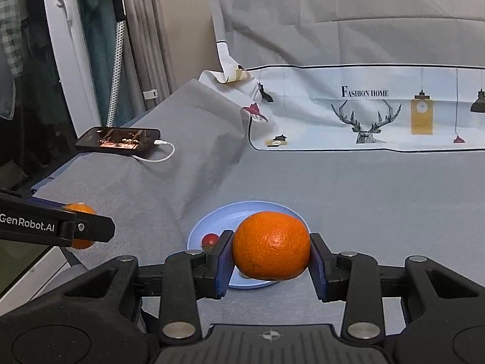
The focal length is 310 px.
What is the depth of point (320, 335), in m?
0.056
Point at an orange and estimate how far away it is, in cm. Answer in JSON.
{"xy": [271, 243], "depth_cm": 11.6}
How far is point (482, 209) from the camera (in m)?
0.507
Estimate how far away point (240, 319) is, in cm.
38.7
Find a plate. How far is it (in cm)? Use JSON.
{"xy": [229, 216], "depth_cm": 56.0}
